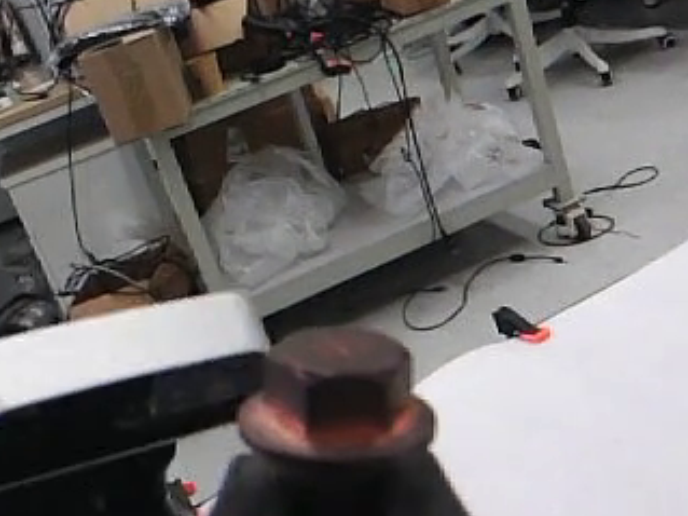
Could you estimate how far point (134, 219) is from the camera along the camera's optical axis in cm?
260.9

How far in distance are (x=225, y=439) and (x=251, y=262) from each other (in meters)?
0.401

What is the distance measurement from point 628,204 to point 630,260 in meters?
0.319

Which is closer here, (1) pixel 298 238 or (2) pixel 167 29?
(2) pixel 167 29

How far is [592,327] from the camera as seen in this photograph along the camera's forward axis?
0.796m

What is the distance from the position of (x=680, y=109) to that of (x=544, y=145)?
31.05 inches

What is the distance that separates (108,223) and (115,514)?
2.453 m

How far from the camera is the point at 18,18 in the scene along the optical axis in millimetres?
3199

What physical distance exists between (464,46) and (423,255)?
1498mm

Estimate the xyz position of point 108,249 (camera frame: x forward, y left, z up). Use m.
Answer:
(2.632, 0.587, 0.022)

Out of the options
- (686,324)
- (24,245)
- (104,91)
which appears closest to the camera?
(686,324)

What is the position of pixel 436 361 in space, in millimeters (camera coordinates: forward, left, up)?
(2279, -199, -222)

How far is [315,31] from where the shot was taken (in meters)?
2.342

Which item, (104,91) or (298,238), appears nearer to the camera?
(104,91)

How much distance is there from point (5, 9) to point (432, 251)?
155.6 centimetres

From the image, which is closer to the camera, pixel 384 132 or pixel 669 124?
pixel 384 132

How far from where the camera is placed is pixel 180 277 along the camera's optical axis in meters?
2.415

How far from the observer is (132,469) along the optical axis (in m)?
0.220

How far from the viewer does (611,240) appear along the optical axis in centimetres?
254.9

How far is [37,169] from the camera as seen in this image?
2.575 m

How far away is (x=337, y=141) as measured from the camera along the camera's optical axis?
274.8 centimetres

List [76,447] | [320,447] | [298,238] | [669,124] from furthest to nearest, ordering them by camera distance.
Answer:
[669,124], [298,238], [76,447], [320,447]

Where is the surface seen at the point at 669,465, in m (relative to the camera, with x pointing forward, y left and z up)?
(0.627, -0.190, -0.121)
